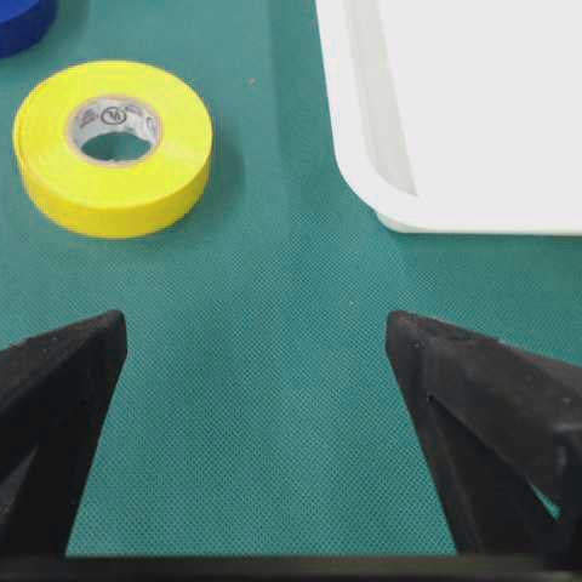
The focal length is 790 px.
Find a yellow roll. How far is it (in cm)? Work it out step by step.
Position in the image: (50, 135)
Edge pixels: (15, 149), (211, 149)
Size in pixels = 211 − 15 = 196 px
Actual size ≈ 7.1 cm
Depth = focal length × actual size / size in pixels = 790 × 7.1 / 196 = 28.6 cm
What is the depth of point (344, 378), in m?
0.270
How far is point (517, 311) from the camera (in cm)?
28.9
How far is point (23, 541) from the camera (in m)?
0.116
